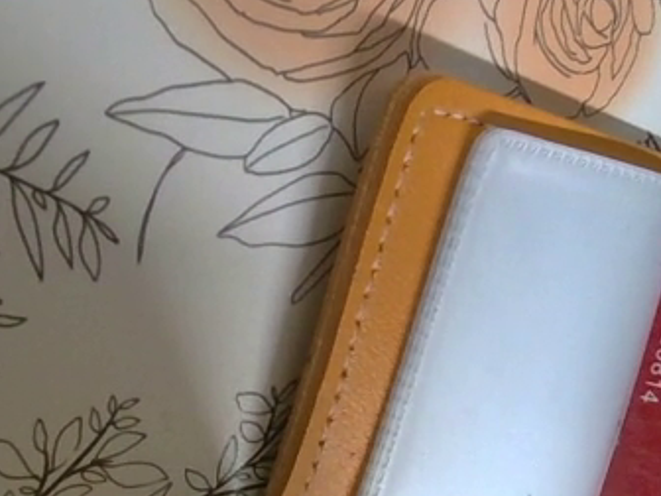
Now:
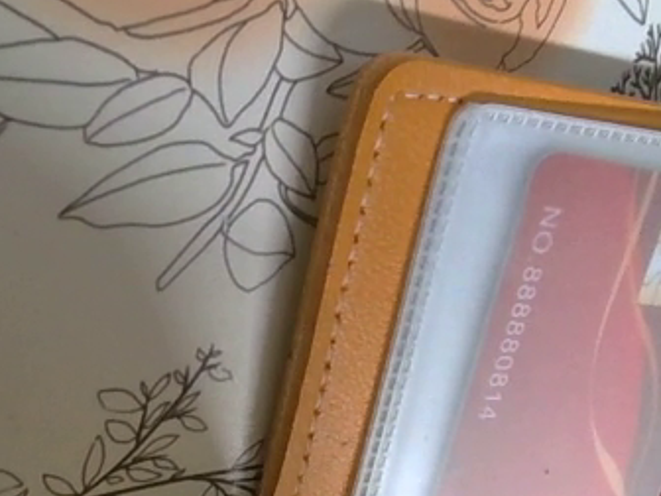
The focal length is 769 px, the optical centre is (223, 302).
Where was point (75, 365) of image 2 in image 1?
[220, 369]
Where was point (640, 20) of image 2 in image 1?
out of view
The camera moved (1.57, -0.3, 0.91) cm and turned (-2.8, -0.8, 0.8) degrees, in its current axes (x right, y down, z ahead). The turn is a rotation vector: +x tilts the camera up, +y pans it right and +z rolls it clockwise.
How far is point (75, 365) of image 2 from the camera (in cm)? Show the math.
In image 1: (220, 369)
Lens distortion: small
With the camera's turn undone = (220, 369) rotated by (2.8, 0.8, -0.8) degrees = (231, 331)
Disparity in x = 231 - 75 = 156 px
Pixels from centre = 231 - 223 = 8 px
Depth = (focal length * move right - pixels from centre * move ahead) / disparity = (769 * 1.57 - 8 * 0.91) / 156 = (1207.33 - 7.28) / 156 = 1200.05 / 156 = 7.7 cm
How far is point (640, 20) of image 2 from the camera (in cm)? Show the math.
In image 1: out of view, so can't triangulate
Estimated depth ~ 9.8 cm
